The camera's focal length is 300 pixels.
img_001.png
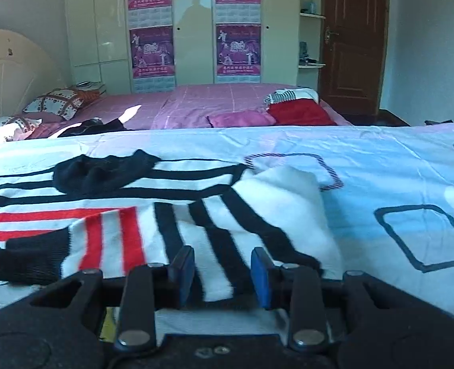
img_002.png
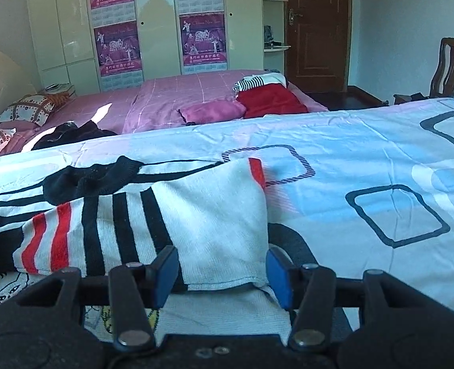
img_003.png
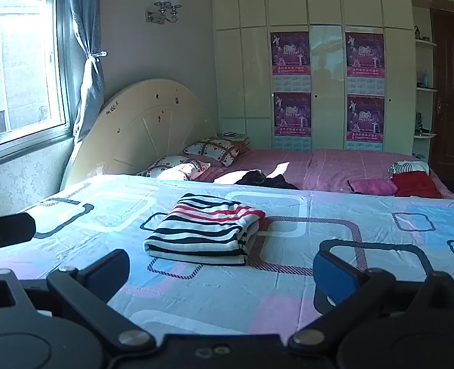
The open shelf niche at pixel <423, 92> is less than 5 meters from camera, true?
Yep.
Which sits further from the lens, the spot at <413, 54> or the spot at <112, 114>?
The spot at <413, 54>.
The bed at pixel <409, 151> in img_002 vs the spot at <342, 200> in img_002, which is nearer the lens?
The spot at <342, 200> in img_002.
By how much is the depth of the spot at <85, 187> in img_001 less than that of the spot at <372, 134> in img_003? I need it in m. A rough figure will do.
2.4 meters.
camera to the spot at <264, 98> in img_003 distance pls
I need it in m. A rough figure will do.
3.0 meters.
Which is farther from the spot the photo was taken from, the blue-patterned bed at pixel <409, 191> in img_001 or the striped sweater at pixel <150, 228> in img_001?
The blue-patterned bed.
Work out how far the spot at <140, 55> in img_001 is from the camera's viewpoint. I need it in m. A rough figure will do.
2.4 meters.
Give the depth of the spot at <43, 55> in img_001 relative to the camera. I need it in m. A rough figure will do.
1.8 meters.
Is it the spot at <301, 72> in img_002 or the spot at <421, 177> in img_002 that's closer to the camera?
The spot at <421, 177> in img_002.
